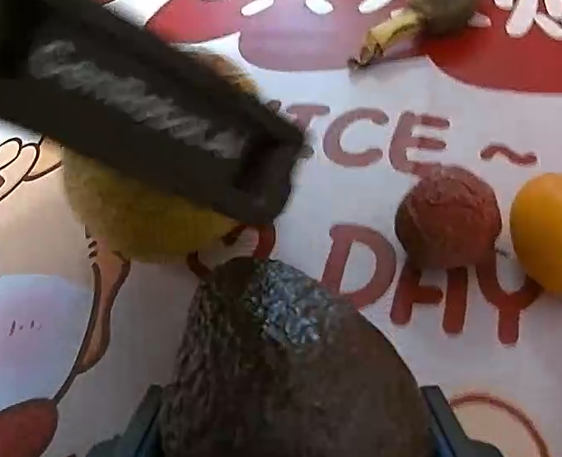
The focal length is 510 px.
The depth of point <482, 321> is 14 centimeters.
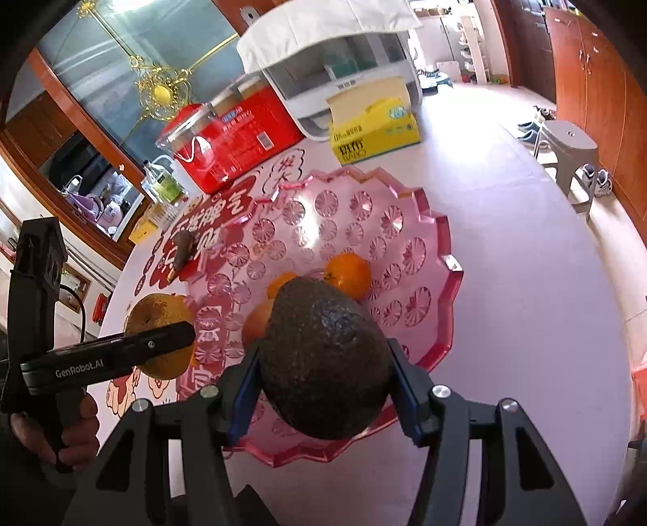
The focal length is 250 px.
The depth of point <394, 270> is 20 centimeters.
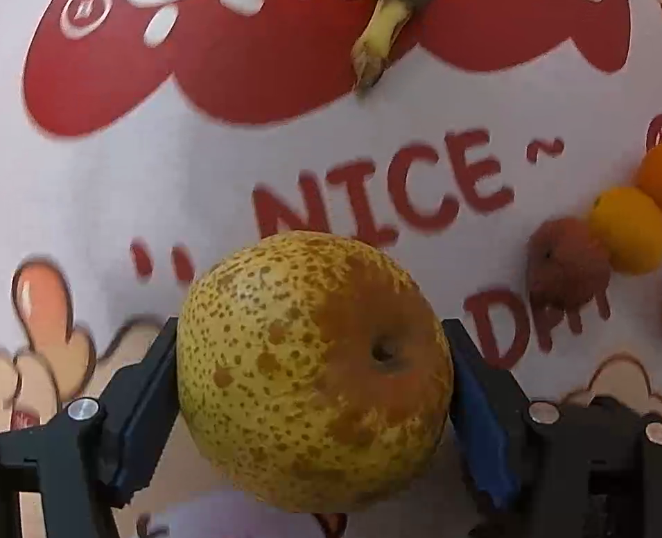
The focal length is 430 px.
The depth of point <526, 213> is 15 centimeters.
